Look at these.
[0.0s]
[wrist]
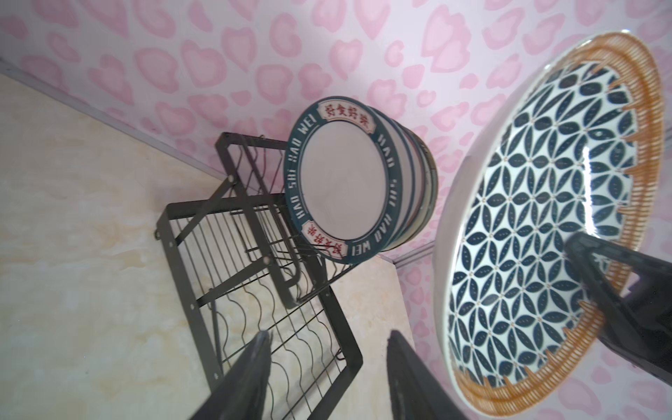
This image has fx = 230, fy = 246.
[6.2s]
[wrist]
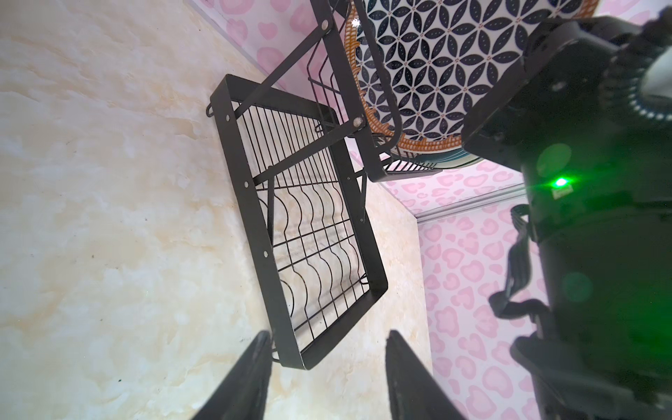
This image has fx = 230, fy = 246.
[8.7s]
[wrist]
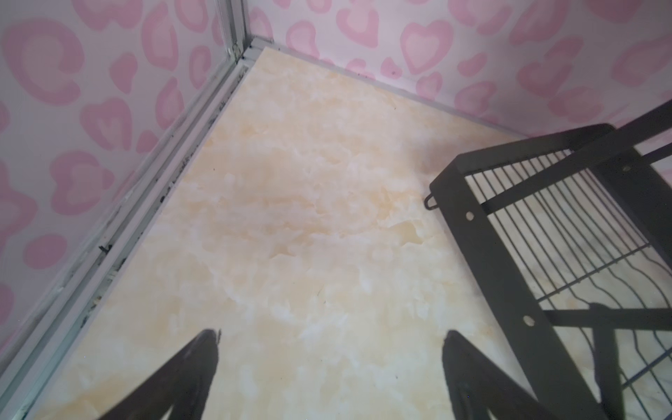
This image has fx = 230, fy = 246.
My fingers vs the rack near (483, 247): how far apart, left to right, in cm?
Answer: 15.3 to the right
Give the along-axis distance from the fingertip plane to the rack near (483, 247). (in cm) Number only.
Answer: 12.8
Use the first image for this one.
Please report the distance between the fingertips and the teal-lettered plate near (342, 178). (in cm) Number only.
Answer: 23.2
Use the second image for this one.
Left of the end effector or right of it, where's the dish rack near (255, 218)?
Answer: left
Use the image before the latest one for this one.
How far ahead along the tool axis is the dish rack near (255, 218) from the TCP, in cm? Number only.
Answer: 22.1
